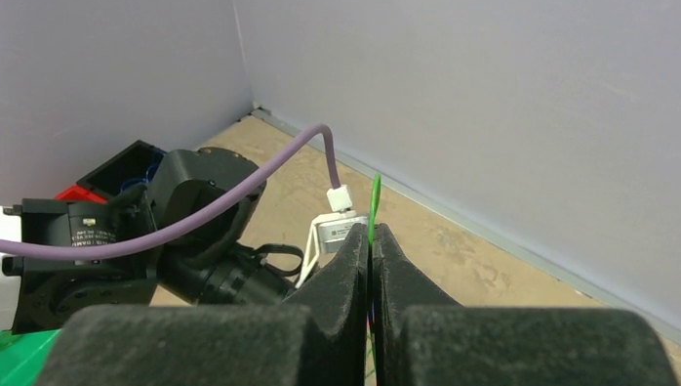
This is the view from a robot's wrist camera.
What's the camera's distance to the surface at (157, 14)? Use m. Round it. Approx. 0.71 metres
Estimate the distance between the camera and the surface at (33, 39). Use m. Round it. Approx. 0.60 metres
Does the surface at (602, 181) lie beyond 0.83 metres of the camera? No
